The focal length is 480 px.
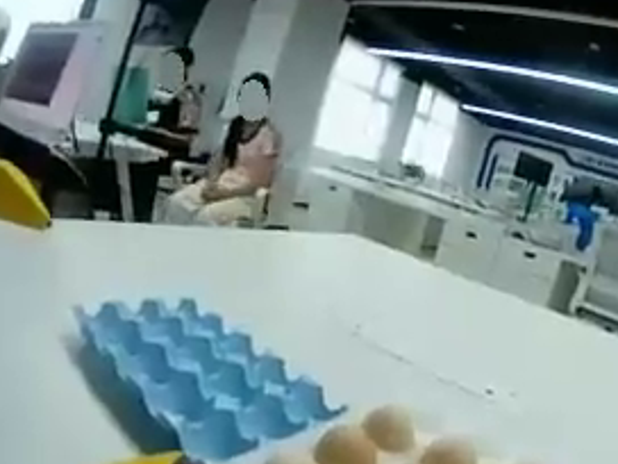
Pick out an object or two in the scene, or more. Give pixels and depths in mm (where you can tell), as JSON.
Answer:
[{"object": "egg tray", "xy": [198, 369], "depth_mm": 351}, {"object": "tabletop", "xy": [5, 358]}]

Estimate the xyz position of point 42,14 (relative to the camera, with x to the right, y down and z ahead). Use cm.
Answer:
(-259.1, -193.9, 360.0)

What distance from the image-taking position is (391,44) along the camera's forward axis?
5.38 m

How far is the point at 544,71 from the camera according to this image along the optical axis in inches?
177.65

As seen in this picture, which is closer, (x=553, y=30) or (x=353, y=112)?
(x=553, y=30)

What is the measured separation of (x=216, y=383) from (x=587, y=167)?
6051mm

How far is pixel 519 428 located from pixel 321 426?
0.23 metres

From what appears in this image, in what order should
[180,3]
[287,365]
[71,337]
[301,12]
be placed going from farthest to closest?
[301,12] → [180,3] → [287,365] → [71,337]

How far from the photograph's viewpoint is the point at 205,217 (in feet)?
7.81

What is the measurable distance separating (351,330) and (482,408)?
0.21 metres

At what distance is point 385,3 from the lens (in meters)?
4.49

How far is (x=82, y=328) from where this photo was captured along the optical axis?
394mm

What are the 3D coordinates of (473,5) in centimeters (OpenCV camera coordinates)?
(141.4, -209.9, 383.7)

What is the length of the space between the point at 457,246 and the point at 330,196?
1153 millimetres

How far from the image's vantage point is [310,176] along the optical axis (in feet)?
12.67

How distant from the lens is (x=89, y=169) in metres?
2.08

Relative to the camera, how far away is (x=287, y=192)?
405.9cm

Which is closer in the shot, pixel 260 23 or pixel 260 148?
pixel 260 148
